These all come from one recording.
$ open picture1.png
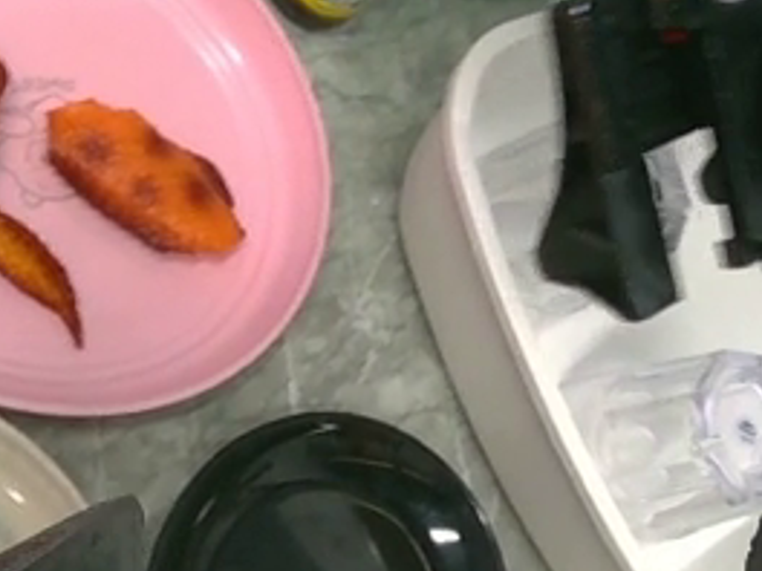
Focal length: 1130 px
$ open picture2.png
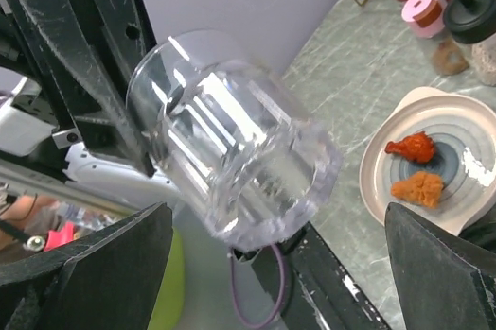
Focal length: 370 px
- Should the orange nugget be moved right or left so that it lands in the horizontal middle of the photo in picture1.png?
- right
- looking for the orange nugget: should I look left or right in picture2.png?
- right
